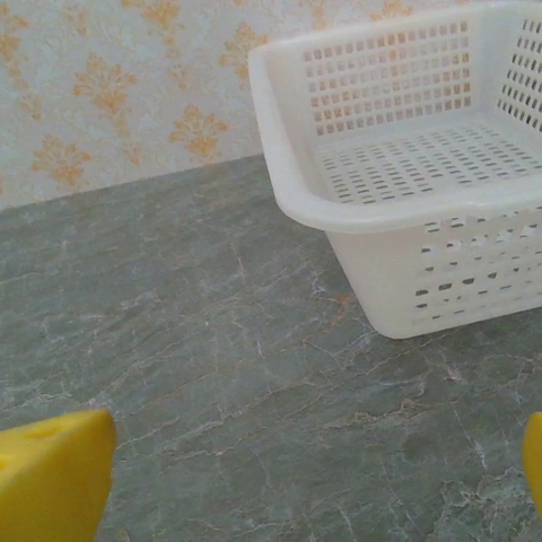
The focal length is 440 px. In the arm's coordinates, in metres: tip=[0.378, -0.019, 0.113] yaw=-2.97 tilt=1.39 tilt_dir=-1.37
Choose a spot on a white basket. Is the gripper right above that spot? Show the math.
White basket: pixel (479, 153)
Spot straight below the gripper: below the image
Gap right in the image ≈ 0.128 m
Gap up in the image ≈ 0.320 m
Image right, in the arm's axes = (cos(yaw), sin(yaw)) = (cos(-2.97), sin(-2.97)) = (-0.985, -0.171)
Image up, in the arm's axes = (-sin(yaw), cos(yaw)) = (0.171, -0.985)
Move = gap right × image right + gap up × image up = 0.128 × (-0.985, -0.171) + 0.320 × (0.171, -0.985) = (-0.071, -0.337) m
Target = tip + move = (0.378, -0.019) + (-0.071, -0.337) = (0.307, -0.356) m
Length of the move = √((-0.071)² + (-0.337)²) = 0.344 m
Lined up (within 0.02 m)? 0.344 ≥ 0.02, so no
